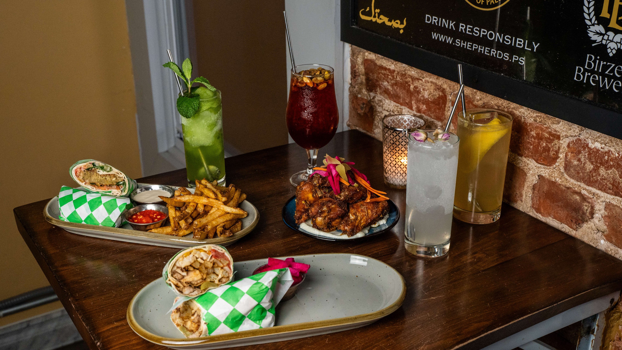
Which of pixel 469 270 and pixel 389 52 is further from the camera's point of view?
pixel 389 52

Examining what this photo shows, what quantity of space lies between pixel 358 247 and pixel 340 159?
0.65 ft

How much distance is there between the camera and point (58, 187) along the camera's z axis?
266 cm

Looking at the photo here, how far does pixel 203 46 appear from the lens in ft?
7.97

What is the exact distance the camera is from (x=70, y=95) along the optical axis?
8.36ft

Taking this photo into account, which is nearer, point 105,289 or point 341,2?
point 105,289

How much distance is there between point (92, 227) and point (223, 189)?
0.27 meters

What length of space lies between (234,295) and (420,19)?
87 cm

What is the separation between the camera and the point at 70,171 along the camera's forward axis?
3.74ft

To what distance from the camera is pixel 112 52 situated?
2592 millimetres

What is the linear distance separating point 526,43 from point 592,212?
36 centimetres

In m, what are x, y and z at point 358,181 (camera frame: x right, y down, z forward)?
(0.10, 0.01, 1.10)

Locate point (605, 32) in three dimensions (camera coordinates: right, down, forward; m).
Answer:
(0.51, -0.25, 0.92)

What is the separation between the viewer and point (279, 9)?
1961 millimetres

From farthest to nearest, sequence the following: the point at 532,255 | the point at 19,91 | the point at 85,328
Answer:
the point at 19,91 → the point at 532,255 → the point at 85,328

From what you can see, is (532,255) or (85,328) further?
(532,255)

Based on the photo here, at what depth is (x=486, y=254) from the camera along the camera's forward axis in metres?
1.00

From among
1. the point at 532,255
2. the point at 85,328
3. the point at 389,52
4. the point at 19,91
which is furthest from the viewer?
the point at 19,91

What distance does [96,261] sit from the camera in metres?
0.98

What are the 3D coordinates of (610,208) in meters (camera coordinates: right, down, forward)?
(0.57, 0.06, 1.00)

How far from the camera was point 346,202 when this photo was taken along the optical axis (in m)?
1.06

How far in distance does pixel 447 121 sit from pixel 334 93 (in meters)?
0.43

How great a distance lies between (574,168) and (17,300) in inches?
105
